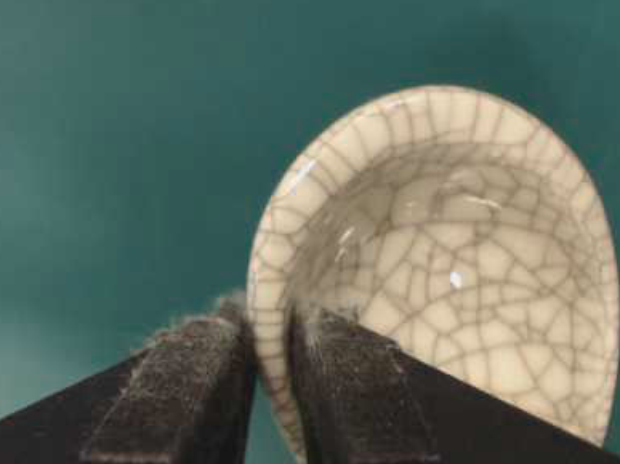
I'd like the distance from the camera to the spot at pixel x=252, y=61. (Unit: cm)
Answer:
18.1 cm
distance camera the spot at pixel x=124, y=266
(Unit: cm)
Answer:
18.1 cm
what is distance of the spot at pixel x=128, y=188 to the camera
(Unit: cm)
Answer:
17.9 cm
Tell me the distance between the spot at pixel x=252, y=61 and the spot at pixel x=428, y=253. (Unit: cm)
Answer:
4.5 cm
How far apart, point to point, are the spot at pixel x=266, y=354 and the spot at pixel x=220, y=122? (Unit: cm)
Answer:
4.5 cm
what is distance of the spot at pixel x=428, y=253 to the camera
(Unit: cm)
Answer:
18.1 cm
